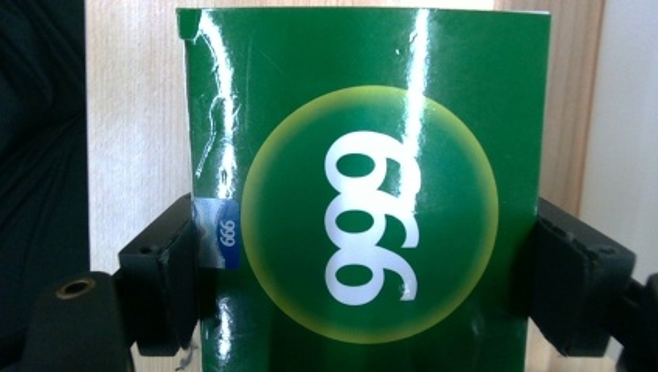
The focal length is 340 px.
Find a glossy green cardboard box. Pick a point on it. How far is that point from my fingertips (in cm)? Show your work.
Where the fingertips would meet: at (355, 205), depth ~ 11.2 cm
Glossy green cardboard box: at (367, 109), depth ~ 6.9 cm
Forward = object depth - fingertip depth = 6.9 - 11.2 = -4.3 cm
Right of the fingertips ~ -0.1 cm
Down from the fingertips ~ -2.2 cm
Straight-line distance = sqrt(forward**2 + right**2 + down**2) = sqrt((-4.3)**2 + (-0.1)**2 + (-2.2)**2) = 4.8 cm
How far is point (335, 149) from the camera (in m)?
0.07
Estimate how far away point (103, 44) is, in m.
0.15
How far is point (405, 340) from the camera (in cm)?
7.7
